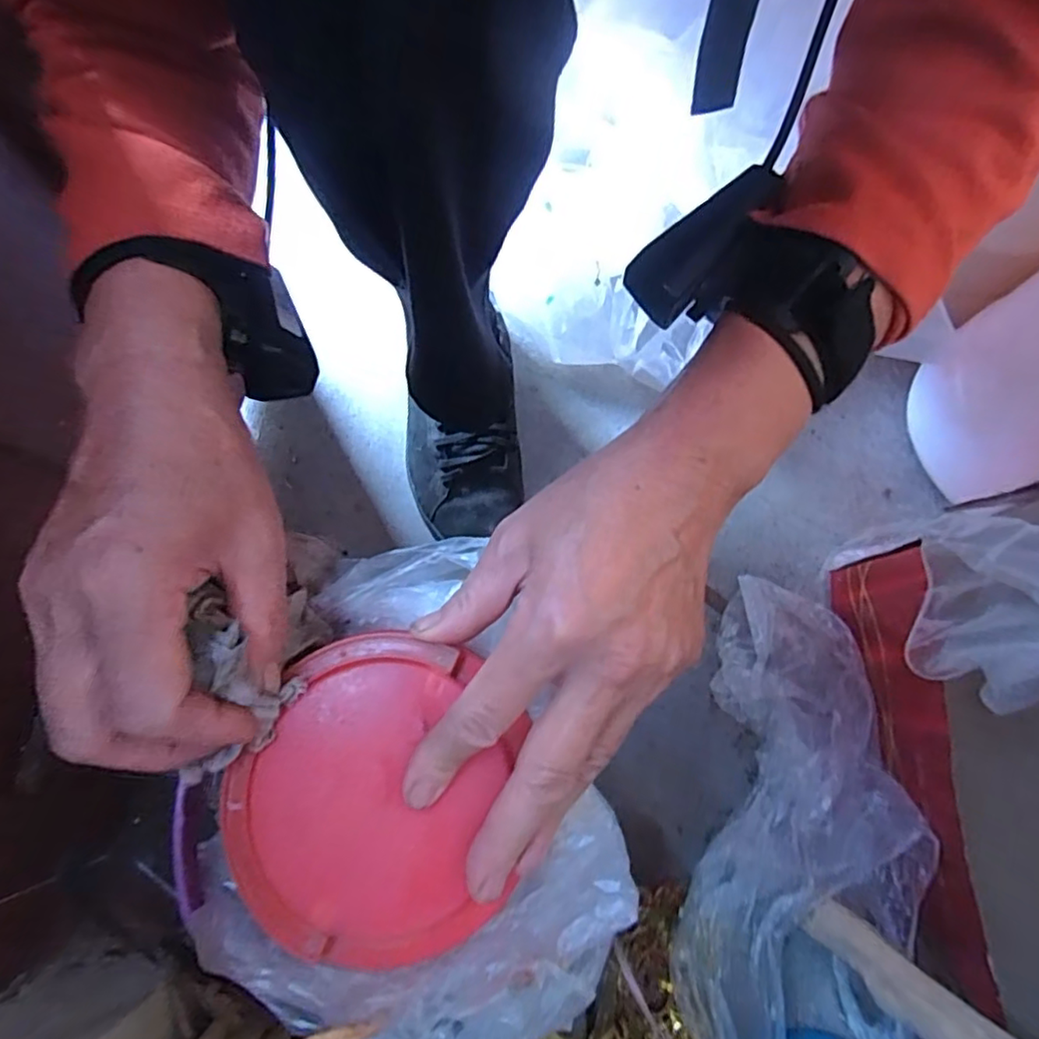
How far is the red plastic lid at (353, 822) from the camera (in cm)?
22.9
